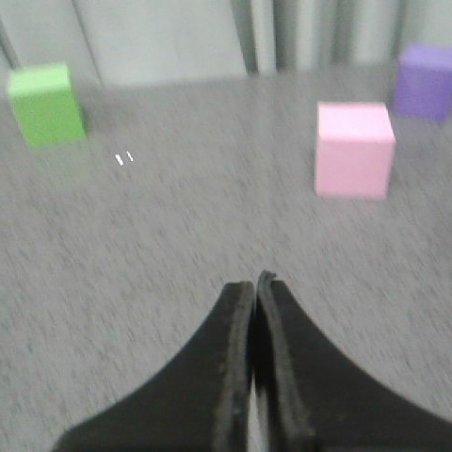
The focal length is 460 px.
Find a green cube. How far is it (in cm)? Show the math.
Location: (44, 104)
Opposite edges: (36, 66), (53, 143)
Span in the image = √((53 − 36)² + (143 − 66)²) = 79 px
Actual span ≈ 8.8 cm
Distance = focal length × actual span ÷ span in the image = 460 × 8.8 ÷ 79 = 51.2 cm
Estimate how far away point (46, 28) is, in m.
0.561
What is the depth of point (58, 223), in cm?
40.3
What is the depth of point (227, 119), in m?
0.547
